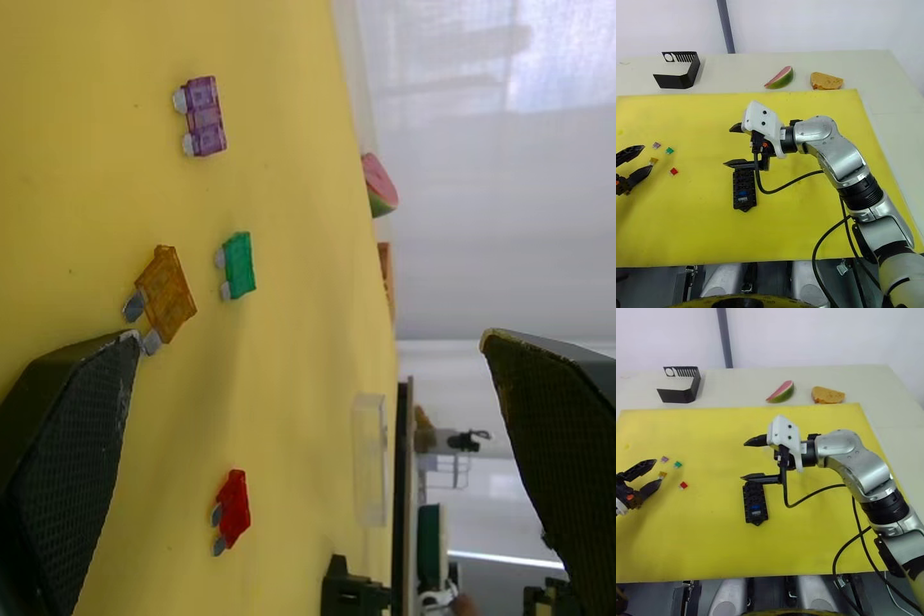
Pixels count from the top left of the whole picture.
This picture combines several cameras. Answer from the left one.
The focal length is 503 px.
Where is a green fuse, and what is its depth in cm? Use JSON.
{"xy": [236, 264], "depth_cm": 14.9}
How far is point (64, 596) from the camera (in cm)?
6.5
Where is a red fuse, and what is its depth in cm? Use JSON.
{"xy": [231, 507], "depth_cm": 14.2}
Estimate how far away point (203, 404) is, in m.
0.13
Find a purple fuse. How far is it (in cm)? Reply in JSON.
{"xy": [200, 113], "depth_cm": 12.6}
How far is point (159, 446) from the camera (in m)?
0.11
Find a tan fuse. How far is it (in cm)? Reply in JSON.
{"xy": [162, 293], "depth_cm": 11.2}
